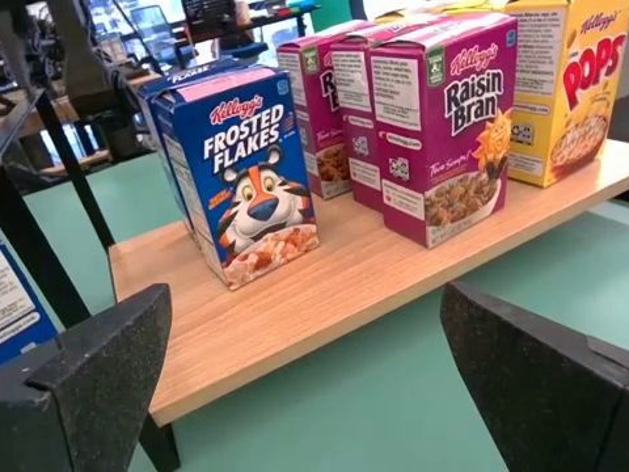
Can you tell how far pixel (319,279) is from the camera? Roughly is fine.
266 millimeters.

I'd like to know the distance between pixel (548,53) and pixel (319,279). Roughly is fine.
193 millimeters.

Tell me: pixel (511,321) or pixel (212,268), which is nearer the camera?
Pixel (511,321).

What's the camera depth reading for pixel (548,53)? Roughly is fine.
266 millimeters.

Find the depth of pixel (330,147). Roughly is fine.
329 millimeters.

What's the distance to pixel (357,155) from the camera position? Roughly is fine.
310 millimeters.

